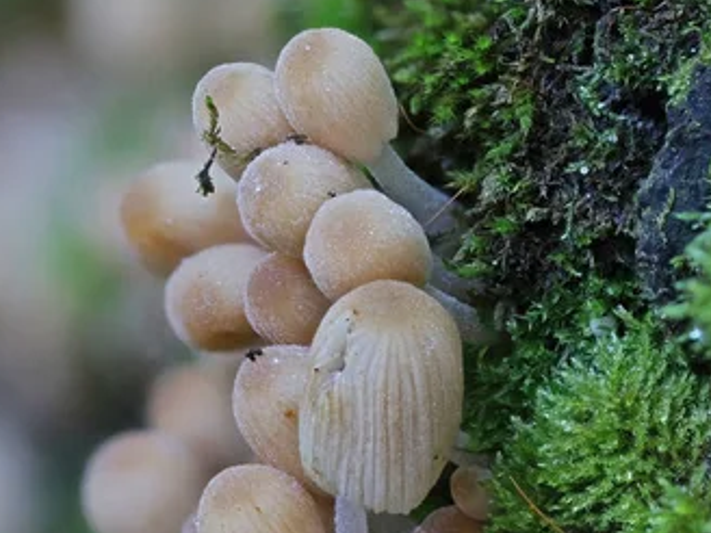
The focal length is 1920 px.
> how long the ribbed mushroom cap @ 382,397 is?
1.2 centimetres
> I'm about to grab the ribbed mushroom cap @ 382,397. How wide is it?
0.8 centimetres
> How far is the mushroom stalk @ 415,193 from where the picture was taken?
11.2 centimetres
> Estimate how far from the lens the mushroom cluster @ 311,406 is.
10.0 centimetres
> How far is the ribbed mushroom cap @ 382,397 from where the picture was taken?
10.0 centimetres
